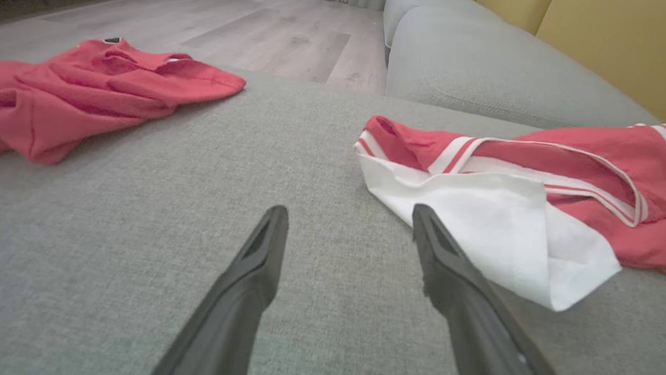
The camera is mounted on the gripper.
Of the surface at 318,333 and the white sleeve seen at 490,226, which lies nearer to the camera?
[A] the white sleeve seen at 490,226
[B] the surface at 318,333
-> B
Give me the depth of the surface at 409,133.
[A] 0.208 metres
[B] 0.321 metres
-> A
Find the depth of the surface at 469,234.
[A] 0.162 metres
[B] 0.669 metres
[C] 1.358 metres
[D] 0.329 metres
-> A
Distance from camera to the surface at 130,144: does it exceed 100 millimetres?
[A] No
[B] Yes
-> B
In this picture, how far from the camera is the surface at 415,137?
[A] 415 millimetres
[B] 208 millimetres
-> B
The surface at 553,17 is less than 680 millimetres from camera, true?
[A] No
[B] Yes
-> A
